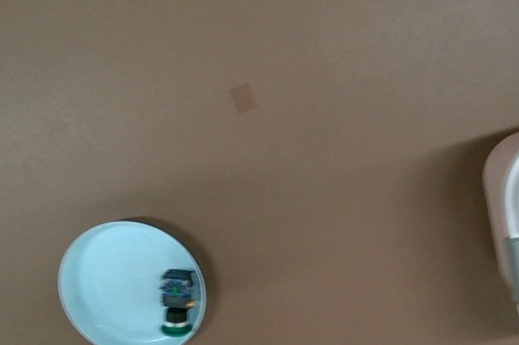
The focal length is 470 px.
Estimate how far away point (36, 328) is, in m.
0.62
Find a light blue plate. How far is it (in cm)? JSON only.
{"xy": [114, 266], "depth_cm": 58.6}
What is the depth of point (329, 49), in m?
0.51
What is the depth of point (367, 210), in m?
0.55
